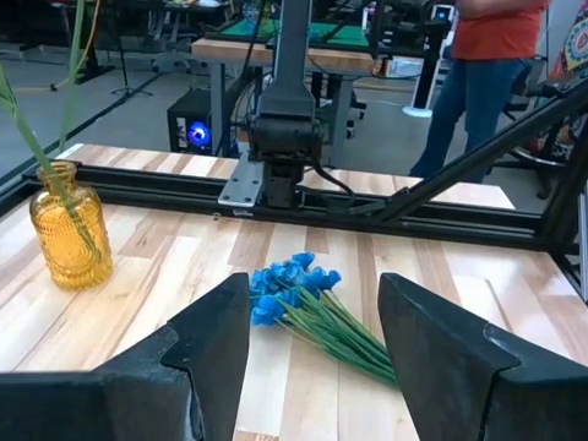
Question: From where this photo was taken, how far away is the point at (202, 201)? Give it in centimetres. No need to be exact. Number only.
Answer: 55

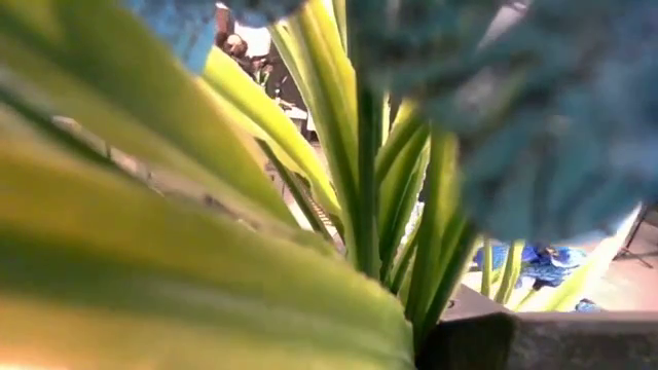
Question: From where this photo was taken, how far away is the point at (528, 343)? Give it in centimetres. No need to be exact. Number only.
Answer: 4

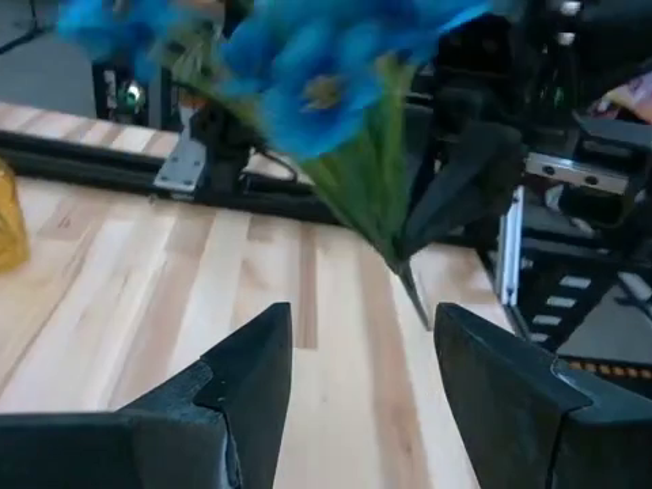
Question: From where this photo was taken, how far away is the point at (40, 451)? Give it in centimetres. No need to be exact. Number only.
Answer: 4

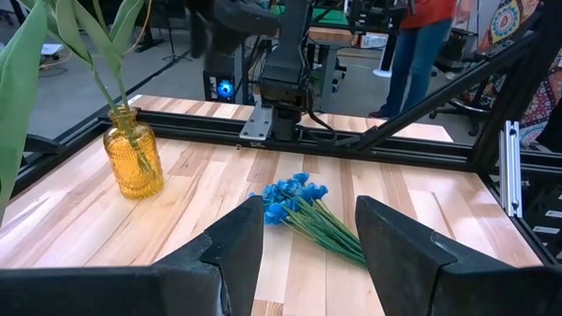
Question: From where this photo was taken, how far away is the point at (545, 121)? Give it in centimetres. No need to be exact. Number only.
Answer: 217

